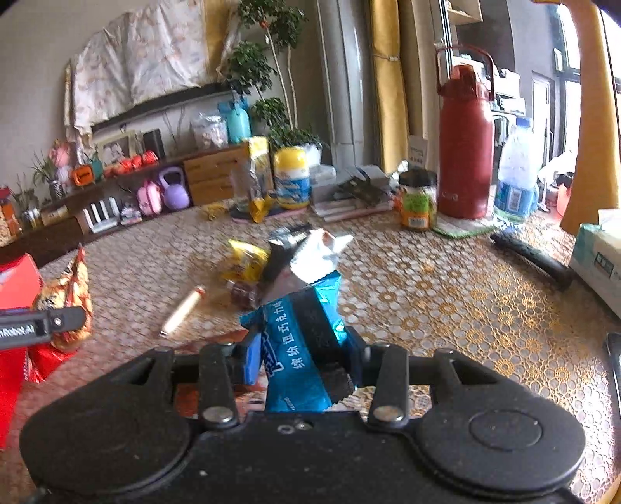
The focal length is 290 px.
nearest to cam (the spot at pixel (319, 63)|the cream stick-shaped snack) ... cream stick-shaped snack
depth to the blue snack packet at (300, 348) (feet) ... 0.4
